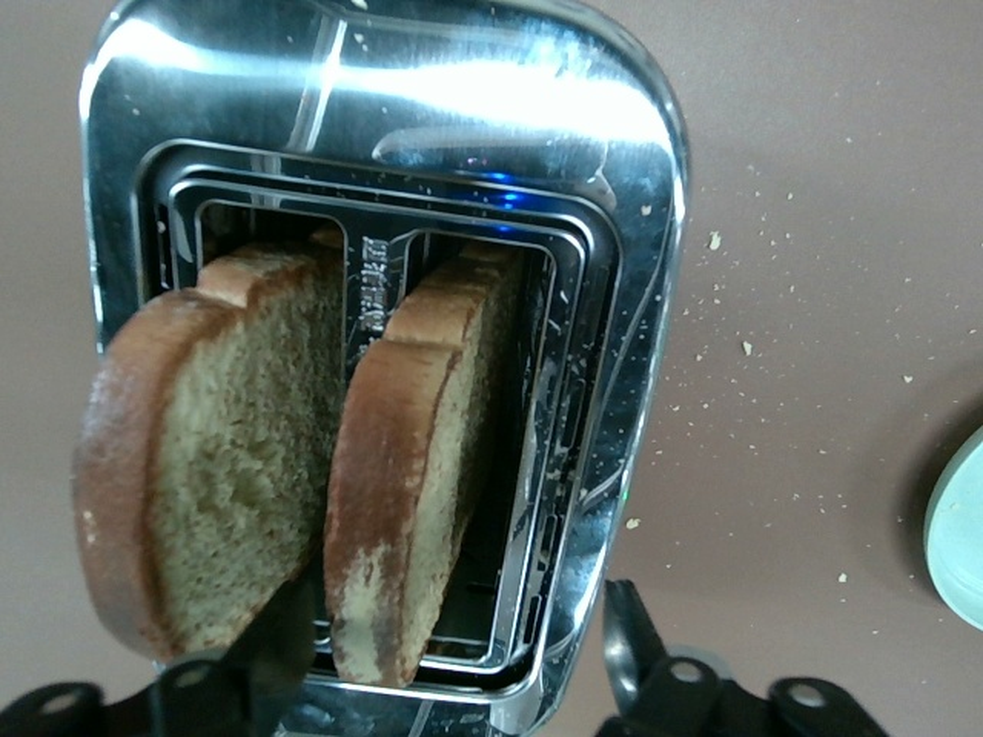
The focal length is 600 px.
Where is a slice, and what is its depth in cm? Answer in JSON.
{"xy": [415, 452], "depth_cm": 11.9}
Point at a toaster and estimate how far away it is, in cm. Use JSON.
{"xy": [418, 126], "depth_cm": 13.3}
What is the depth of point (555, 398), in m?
0.161
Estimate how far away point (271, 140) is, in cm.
13.6
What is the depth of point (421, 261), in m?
0.154
